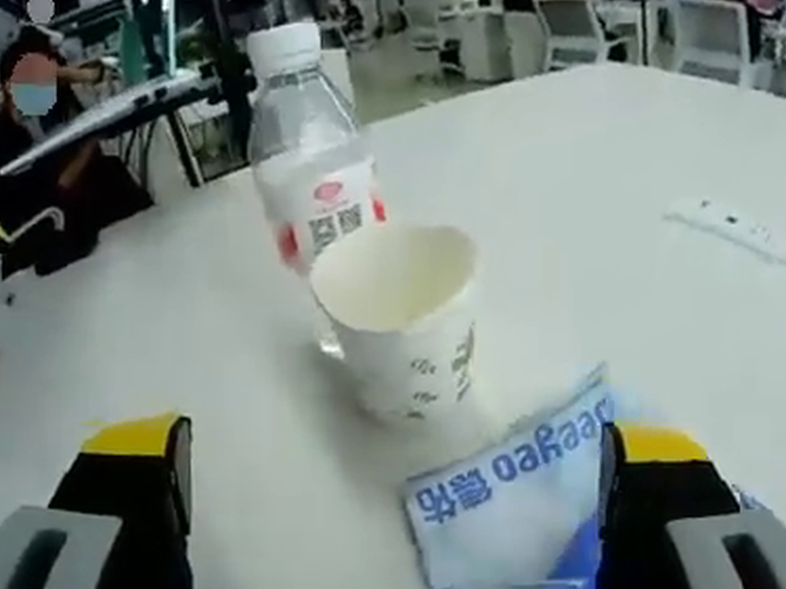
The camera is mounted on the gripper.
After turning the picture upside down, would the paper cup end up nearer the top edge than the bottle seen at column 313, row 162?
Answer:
Yes.
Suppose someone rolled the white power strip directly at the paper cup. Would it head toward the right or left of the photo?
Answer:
Left.
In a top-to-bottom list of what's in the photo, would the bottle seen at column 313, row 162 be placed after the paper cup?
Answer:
No.
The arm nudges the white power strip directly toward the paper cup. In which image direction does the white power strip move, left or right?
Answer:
Left.
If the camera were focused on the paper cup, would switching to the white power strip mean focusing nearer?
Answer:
No.
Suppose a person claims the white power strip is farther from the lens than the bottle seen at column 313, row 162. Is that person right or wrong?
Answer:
Right.
